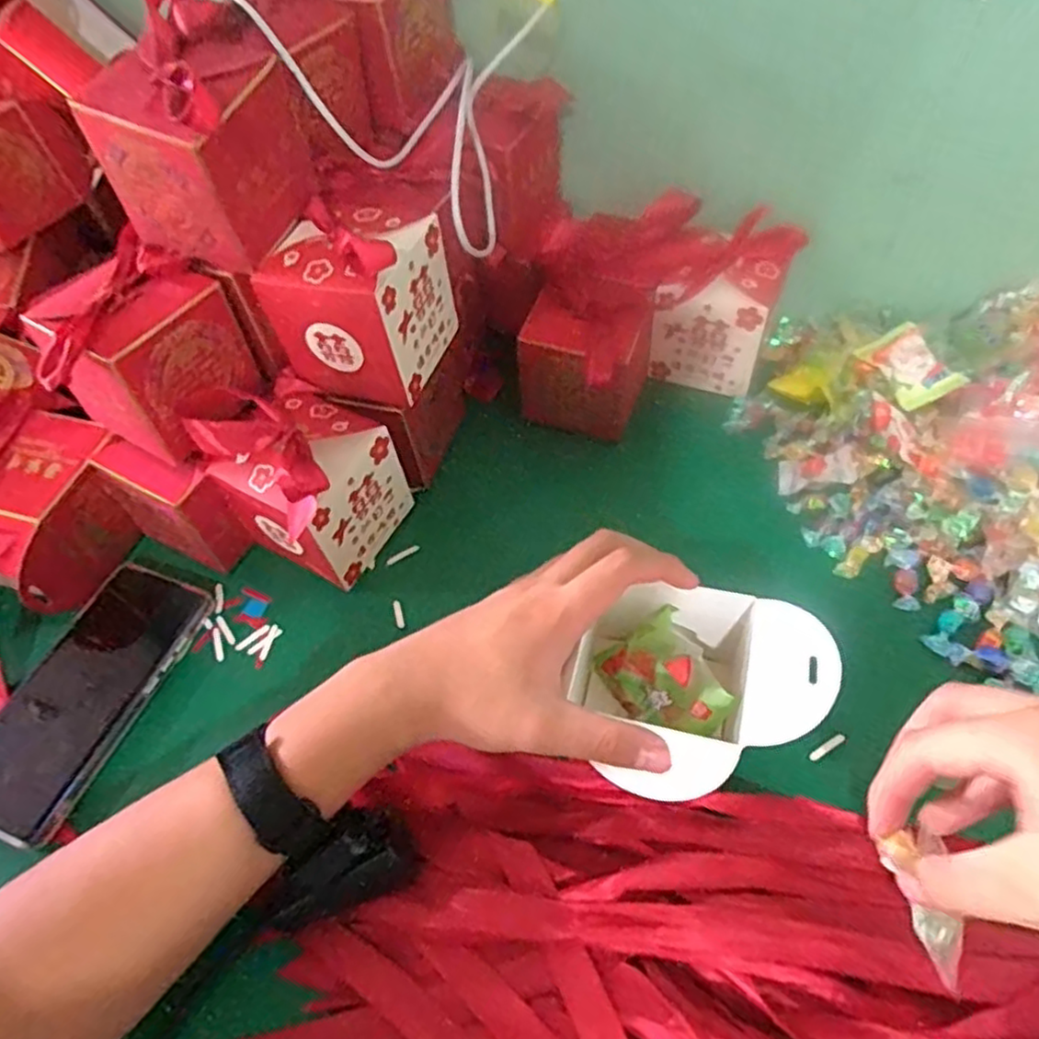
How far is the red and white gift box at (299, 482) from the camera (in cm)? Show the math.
Edges: (184, 419), (391, 536)
Physical span ~ 15.5 cm
Span in the image = sqrt((391 - 184)**2 + (536 - 419)**2) = 238 px
Focal length ~ 700 px
Depth = focal length * physical span / span in the image = 700 * 15.5 / 238 = 45.6 cm
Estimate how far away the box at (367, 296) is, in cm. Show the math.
Edges: (254, 294), (454, 294)
Physical span ~ 12.3 cm
Span in the image = 454 - 254 = 200 px
Depth = focal length * physical span / span in the image = 700 * 12.3 / 200 = 43.0 cm
